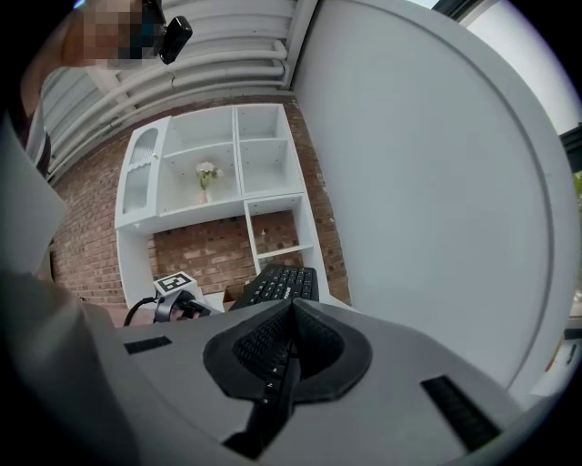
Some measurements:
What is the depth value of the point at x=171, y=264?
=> 71.8 cm
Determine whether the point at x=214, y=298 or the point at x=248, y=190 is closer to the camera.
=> the point at x=214, y=298
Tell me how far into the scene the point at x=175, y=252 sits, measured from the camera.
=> 73.4 cm
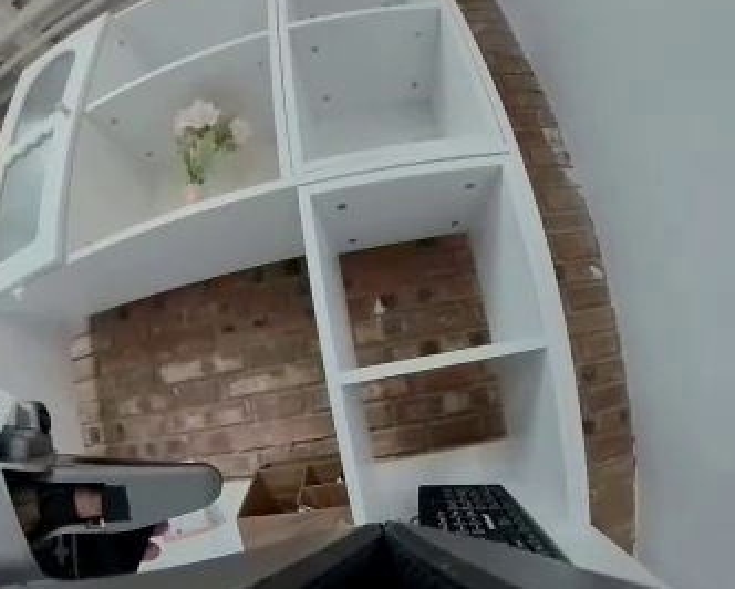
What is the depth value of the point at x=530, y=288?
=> 40.4 cm
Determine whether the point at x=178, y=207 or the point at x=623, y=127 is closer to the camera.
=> the point at x=623, y=127
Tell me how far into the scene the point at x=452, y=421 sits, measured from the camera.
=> 64.6 cm
